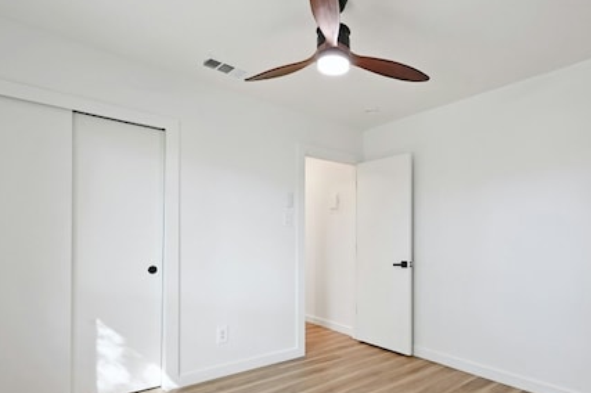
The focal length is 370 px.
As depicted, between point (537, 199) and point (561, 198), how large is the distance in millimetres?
172

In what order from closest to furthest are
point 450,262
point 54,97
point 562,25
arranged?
point 562,25 < point 54,97 < point 450,262

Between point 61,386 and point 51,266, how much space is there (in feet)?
2.64

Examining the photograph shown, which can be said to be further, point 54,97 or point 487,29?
point 54,97

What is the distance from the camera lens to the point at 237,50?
8.96 feet

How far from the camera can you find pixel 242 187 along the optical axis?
3.43 m

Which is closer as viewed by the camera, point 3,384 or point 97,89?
point 3,384

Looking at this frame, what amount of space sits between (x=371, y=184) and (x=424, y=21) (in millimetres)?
2056

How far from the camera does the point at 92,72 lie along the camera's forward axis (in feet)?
9.45

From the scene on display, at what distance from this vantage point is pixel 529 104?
9.18ft

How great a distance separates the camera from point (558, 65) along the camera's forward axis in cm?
257

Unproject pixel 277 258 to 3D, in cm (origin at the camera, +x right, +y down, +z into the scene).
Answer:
(-15, 61, 355)

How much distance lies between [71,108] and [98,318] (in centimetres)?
146

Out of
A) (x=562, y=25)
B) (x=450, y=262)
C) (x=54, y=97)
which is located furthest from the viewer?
(x=450, y=262)

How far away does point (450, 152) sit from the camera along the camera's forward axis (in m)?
3.39

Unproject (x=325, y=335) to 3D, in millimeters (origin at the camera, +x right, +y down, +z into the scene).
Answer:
(393, 1716, 4352)

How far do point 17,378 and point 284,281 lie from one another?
1.98 metres

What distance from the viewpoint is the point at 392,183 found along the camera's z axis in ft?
12.5

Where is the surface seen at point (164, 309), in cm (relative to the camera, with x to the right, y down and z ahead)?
(-100, 90, 299)

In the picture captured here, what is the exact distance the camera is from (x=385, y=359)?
11.2 ft

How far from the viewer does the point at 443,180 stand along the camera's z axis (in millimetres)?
3431

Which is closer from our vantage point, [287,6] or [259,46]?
[287,6]

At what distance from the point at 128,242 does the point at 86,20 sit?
1461 mm
